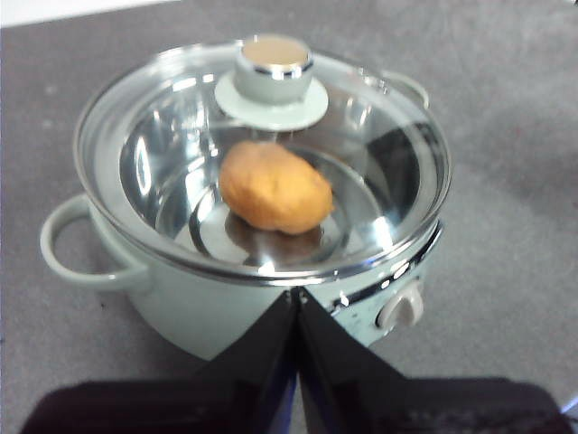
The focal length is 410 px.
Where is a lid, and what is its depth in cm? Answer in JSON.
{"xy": [157, 133], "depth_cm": 31.8}
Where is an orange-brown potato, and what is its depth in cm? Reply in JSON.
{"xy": [269, 185], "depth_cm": 30.5}
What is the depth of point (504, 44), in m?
0.68
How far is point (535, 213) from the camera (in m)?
0.44
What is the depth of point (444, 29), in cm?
70.5
